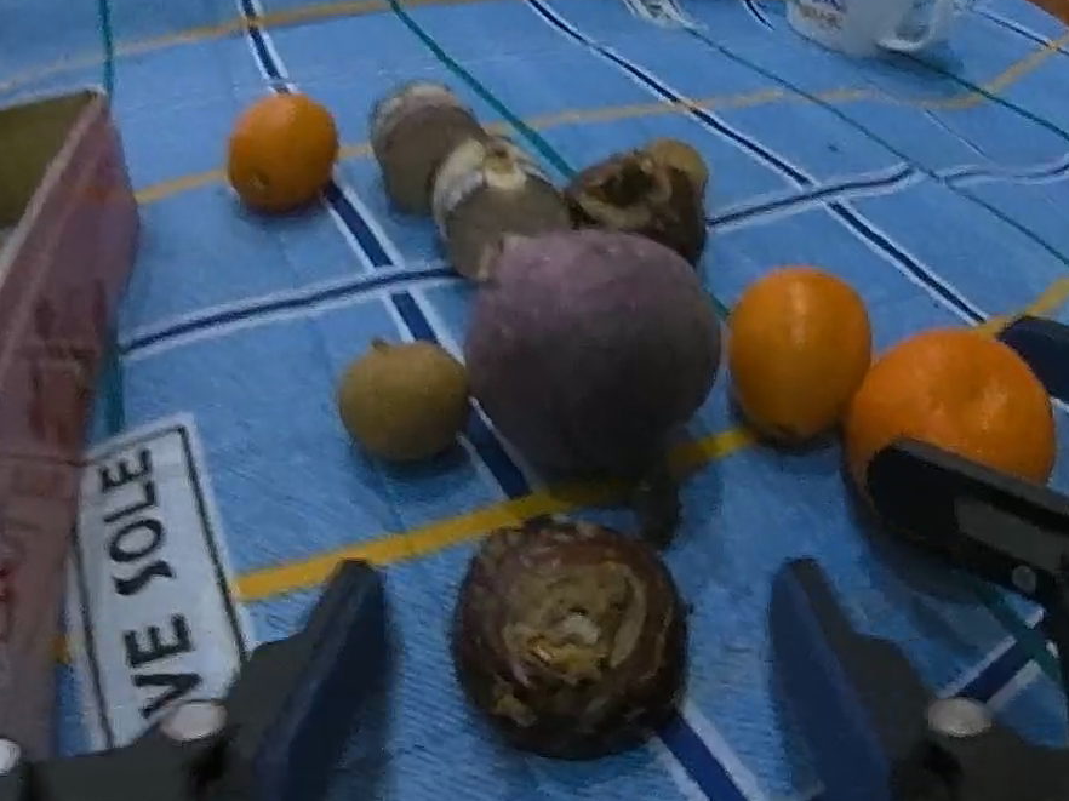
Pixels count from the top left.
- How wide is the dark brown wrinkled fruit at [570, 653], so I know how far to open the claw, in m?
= 0.036
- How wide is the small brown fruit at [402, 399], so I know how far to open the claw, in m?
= 0.026
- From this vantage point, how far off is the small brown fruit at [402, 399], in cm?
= 13.7
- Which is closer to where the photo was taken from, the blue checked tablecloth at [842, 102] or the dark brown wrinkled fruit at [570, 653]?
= dark brown wrinkled fruit
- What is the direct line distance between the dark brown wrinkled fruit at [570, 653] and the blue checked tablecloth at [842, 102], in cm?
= 31.4
